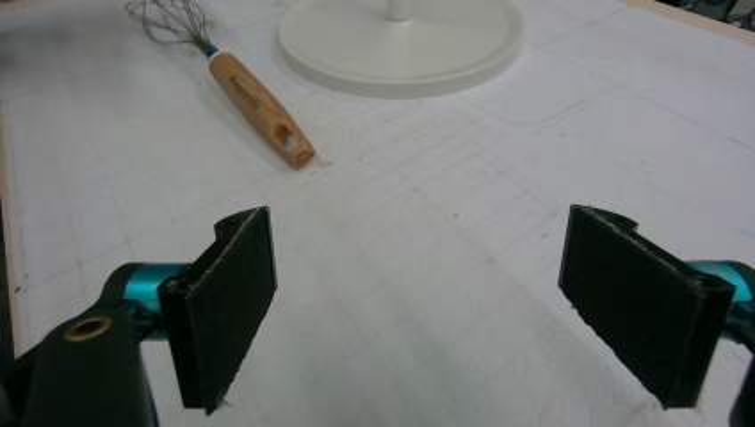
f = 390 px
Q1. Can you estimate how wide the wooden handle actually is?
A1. 2.1 centimeters

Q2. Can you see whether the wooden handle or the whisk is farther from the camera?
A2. the whisk

